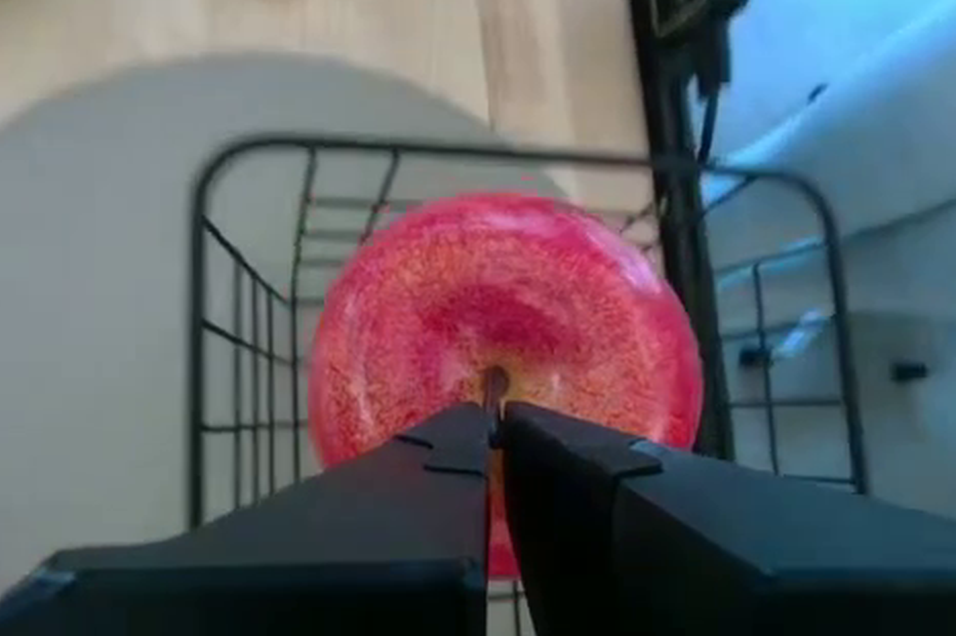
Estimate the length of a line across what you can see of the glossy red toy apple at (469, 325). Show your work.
Real size ≈ 7.3 cm
Endpoints: (311, 334), (686, 315)
Size in pixels = √((686 - 311)² + (334 - 315)²) = 375 px
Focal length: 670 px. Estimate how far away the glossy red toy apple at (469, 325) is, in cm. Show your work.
Distance = focal length · real size / size in pixels = 670 · 7.3 / 375 = 13.0 cm
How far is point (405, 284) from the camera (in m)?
0.13
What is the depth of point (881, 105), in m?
0.54
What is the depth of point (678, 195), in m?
0.38
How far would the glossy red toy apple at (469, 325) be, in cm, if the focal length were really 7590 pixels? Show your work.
Distance = focal length · real size / size in pixels = 7590 · 7.3 / 375 = 147.8 cm
